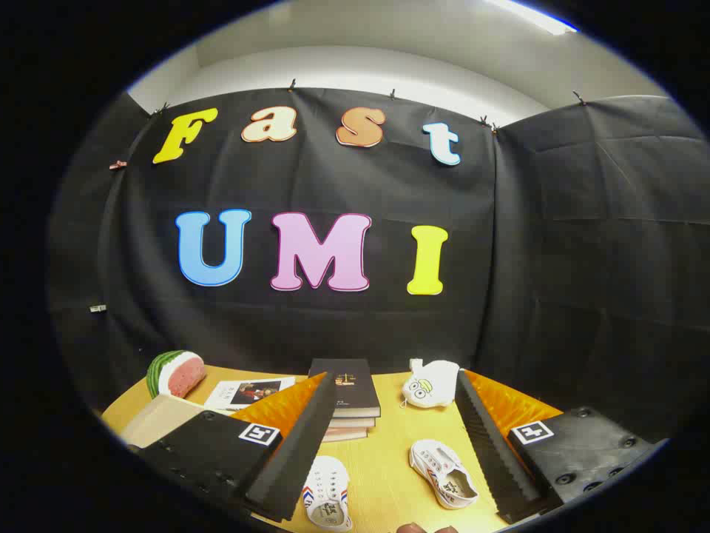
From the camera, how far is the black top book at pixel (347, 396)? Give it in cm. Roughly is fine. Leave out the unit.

46

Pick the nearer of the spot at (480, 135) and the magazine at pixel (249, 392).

magazine at pixel (249, 392)

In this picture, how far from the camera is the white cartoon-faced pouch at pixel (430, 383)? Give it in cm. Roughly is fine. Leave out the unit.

55

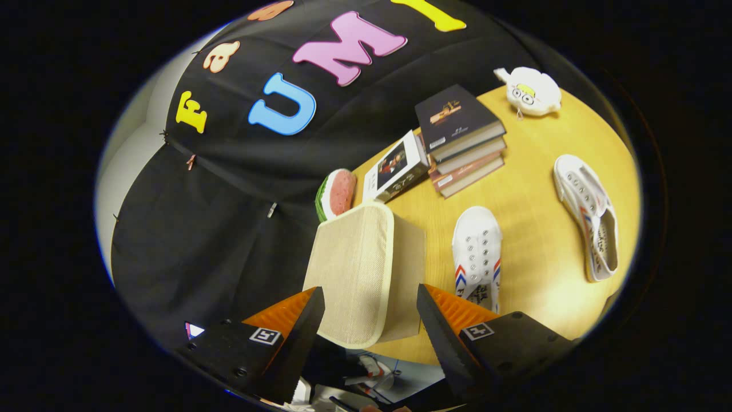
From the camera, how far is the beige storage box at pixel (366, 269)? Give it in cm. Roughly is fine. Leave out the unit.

26

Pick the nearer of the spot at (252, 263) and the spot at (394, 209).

spot at (394, 209)

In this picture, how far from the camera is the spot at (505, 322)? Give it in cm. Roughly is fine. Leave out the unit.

6

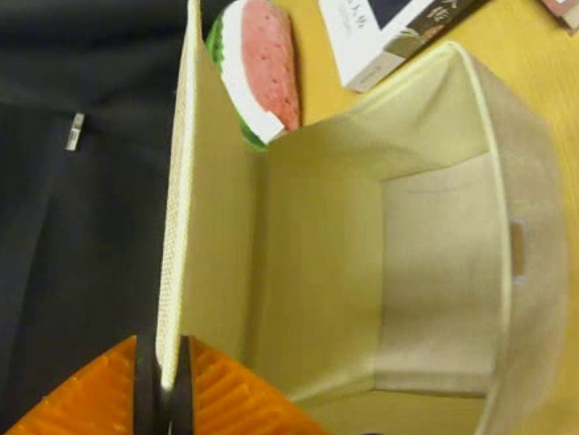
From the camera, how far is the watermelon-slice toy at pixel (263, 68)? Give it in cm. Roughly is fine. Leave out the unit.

56

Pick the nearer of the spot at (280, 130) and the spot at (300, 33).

spot at (280, 130)

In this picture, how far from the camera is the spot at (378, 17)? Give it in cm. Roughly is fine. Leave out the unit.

44

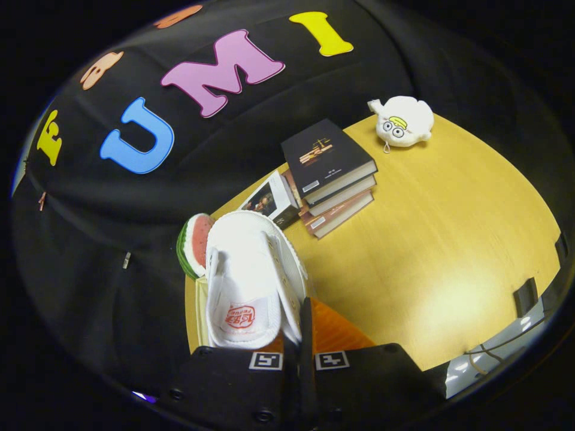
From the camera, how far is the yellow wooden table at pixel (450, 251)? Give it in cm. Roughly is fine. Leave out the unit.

26

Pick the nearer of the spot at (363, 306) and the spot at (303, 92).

spot at (363, 306)

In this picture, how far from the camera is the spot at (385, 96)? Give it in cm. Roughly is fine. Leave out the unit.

64

